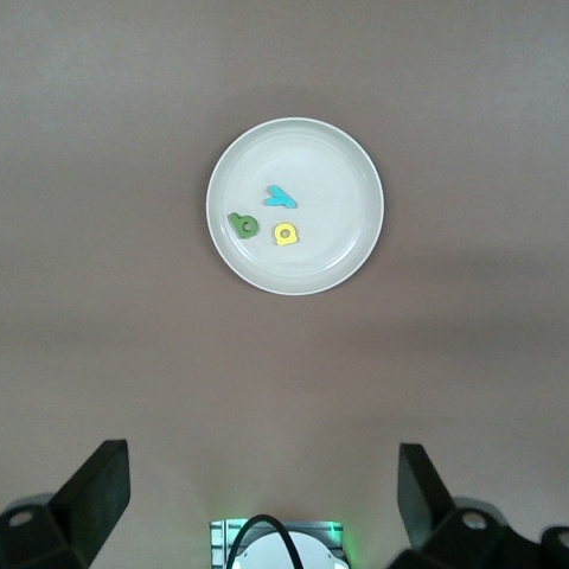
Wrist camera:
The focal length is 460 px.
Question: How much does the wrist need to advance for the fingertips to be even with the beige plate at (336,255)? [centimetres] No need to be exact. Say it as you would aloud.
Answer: thirty-nine centimetres

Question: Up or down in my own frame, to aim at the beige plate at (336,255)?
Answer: up

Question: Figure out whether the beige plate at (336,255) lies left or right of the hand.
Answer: right

